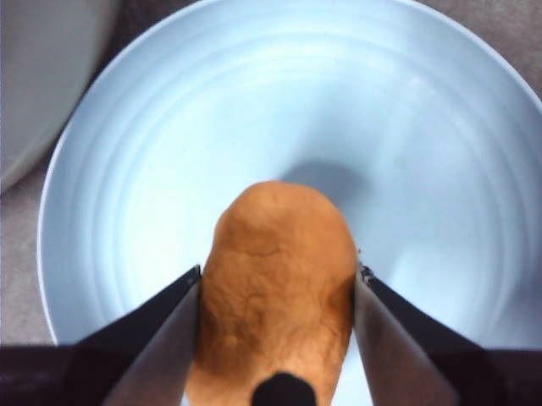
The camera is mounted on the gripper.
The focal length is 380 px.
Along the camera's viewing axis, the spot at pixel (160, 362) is 0.090 metres out.
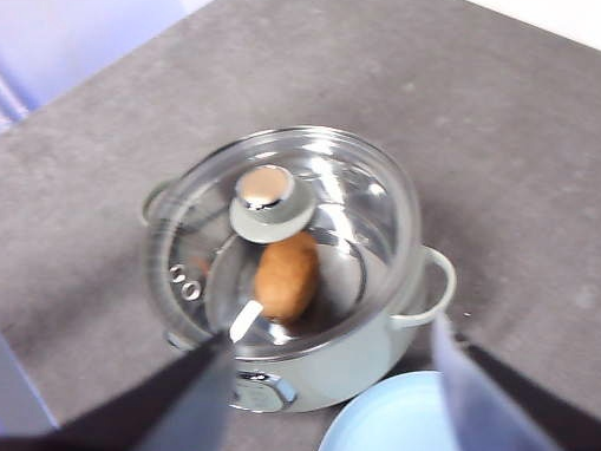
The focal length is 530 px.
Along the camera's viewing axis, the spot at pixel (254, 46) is 0.845 metres out.
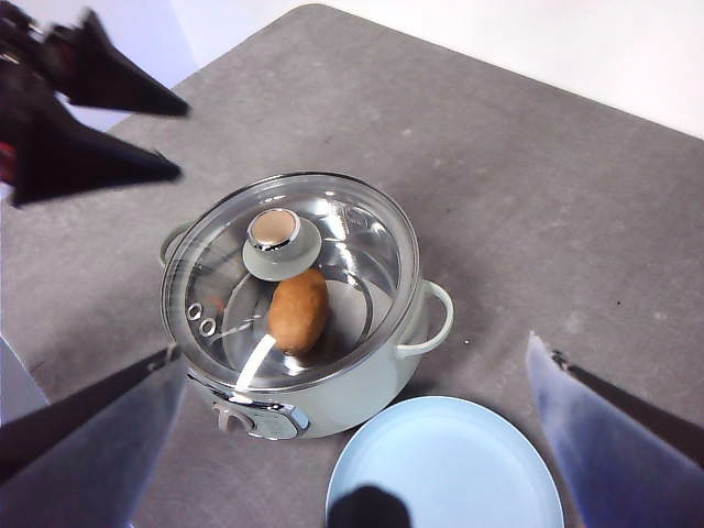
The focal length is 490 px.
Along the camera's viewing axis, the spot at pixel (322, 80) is 0.842 metres out.
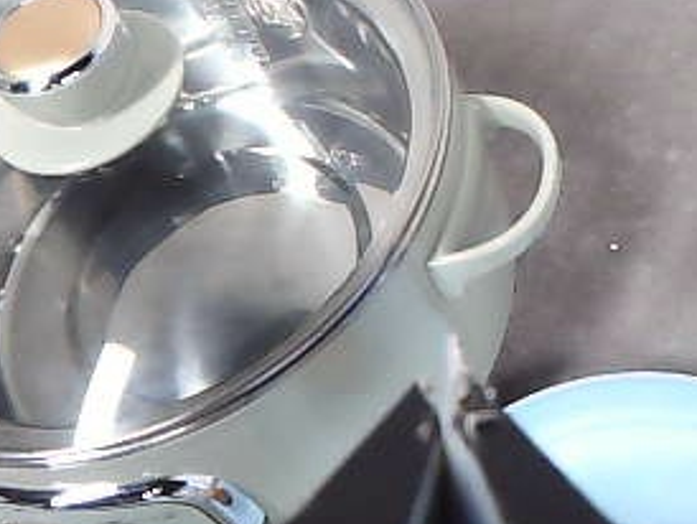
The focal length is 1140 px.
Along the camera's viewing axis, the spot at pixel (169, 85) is 0.378 metres out.
